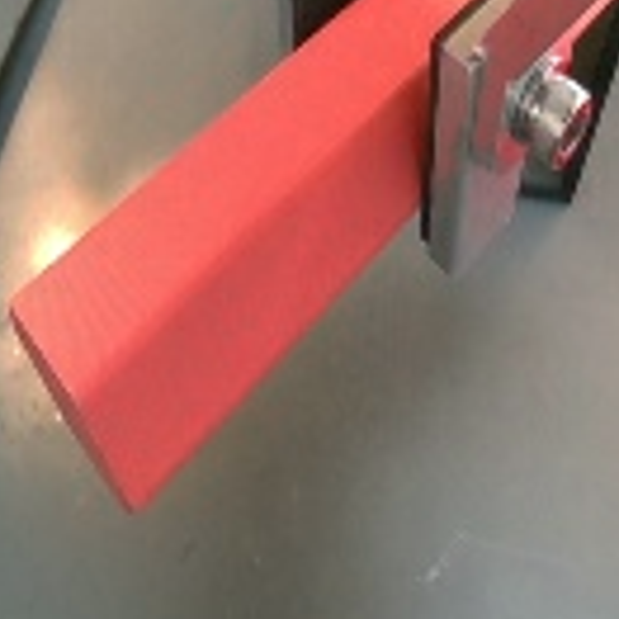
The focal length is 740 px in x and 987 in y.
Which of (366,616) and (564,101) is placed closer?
(564,101)

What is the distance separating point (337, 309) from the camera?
0.837ft

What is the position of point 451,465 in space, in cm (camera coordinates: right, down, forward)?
(4.5, 3.7, 22.9)

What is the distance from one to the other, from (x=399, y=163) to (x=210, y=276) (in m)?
0.043

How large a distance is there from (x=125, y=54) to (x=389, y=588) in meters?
0.198

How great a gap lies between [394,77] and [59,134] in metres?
0.195

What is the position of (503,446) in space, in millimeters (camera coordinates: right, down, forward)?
(62, 33, 233)

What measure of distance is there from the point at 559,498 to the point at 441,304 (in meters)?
0.064

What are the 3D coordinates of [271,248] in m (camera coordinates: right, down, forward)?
(-0.006, -0.008, 0.122)

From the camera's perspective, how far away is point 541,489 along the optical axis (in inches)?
8.89

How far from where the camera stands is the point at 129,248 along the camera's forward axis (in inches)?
4.56

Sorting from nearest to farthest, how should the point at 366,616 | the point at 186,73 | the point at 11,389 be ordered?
the point at 366,616 < the point at 11,389 < the point at 186,73

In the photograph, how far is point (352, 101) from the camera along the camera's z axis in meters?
0.127

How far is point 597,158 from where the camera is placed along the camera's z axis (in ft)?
0.957

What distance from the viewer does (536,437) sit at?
9.22 inches

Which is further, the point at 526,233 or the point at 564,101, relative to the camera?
the point at 526,233

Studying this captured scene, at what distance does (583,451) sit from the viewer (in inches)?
9.13

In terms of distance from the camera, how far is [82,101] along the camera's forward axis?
297 millimetres

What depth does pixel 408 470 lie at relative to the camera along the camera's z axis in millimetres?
228

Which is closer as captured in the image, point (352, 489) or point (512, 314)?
point (352, 489)

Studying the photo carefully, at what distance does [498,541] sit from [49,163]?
0.191 metres

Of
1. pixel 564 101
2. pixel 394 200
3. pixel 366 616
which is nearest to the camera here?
pixel 564 101

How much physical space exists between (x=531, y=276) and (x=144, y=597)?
0.506 ft
